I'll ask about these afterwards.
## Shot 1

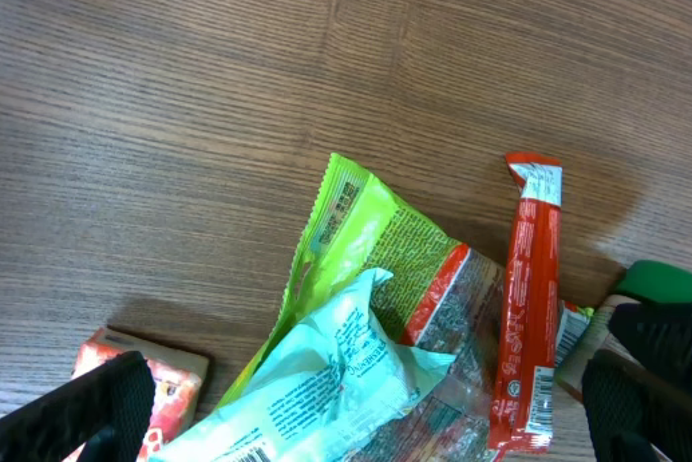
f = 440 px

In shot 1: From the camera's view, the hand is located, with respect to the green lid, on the left.
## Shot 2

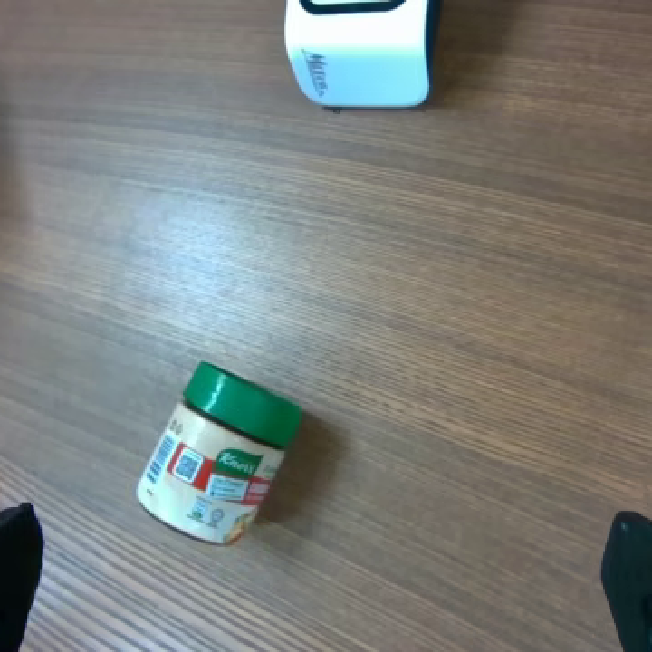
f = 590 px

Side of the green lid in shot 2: left.
